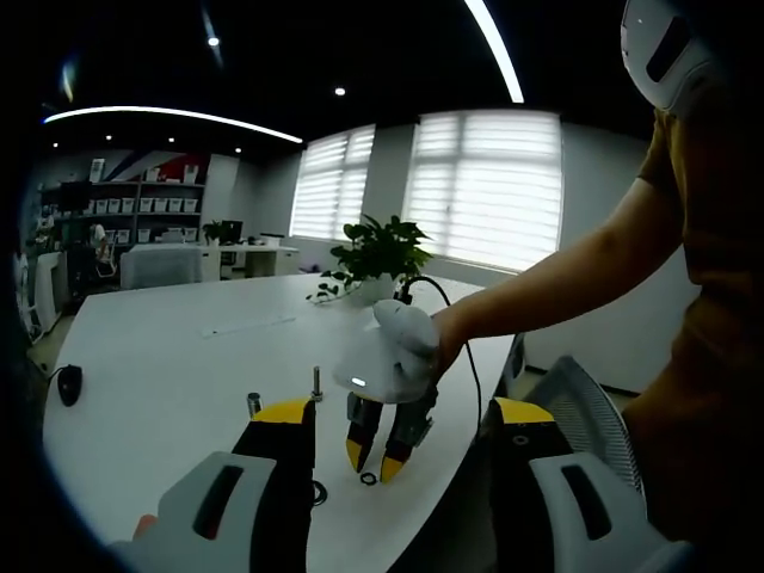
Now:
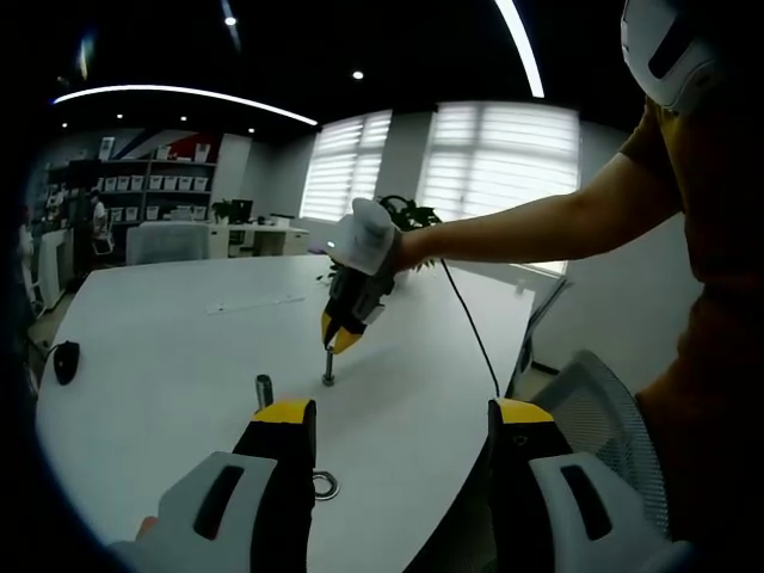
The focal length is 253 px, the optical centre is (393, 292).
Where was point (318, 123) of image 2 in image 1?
[303, 141]
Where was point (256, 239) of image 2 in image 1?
[247, 259]
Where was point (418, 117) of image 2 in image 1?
[401, 130]
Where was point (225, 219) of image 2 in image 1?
[215, 240]
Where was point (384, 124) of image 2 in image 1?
[369, 139]
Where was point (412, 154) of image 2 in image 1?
[397, 168]
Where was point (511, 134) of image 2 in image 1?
[493, 141]
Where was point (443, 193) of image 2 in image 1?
[429, 205]
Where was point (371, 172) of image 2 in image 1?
[358, 188]
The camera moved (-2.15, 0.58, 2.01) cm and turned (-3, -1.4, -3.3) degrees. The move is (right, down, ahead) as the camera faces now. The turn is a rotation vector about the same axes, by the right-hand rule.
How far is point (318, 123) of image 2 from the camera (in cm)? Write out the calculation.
Match in image 1: (303, 141)
Lens distortion: too large to triangulate
Depth ≈ 372.0 cm
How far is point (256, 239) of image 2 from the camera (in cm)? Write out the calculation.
Match in image 1: (247, 259)
Lens distortion: too large to triangulate
Depth ≈ 297.0 cm
